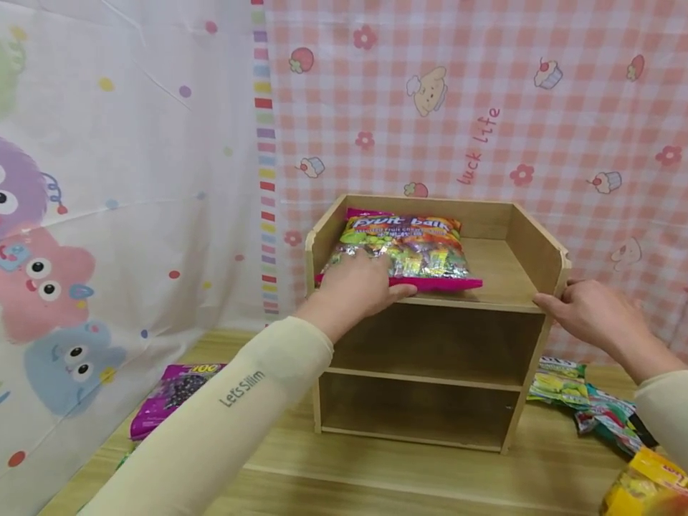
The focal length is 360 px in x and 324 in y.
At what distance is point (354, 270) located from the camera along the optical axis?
1.333ft

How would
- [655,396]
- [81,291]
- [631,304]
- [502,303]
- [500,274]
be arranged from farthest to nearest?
[81,291]
[500,274]
[502,303]
[631,304]
[655,396]

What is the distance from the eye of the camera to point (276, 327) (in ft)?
1.08

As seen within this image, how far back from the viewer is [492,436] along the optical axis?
1.936 ft

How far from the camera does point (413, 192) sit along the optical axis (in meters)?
0.66

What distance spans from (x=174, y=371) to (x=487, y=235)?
0.64m

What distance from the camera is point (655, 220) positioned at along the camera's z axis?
58.5 cm

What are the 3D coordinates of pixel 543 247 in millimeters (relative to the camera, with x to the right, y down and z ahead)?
(270, -16, 467)

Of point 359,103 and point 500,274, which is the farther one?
point 359,103

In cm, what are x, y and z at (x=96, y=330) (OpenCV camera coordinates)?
(-39.7, 13.0, 60.7)

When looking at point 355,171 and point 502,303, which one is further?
point 355,171

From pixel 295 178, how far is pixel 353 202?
0.391 ft

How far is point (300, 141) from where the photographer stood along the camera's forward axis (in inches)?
25.36

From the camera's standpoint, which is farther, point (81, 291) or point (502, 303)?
point (81, 291)

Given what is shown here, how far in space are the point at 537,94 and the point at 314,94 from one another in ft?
1.18

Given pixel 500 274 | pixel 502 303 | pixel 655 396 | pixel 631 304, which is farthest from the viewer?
pixel 500 274

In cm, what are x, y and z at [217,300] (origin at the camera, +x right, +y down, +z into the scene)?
(-29.4, 11.0, 85.9)

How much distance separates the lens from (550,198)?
611 millimetres

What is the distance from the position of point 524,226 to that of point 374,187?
27.5 cm

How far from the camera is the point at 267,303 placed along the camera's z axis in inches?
33.41

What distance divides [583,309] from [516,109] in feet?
1.25

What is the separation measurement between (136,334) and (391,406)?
49.6 cm

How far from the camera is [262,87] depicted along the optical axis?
615mm
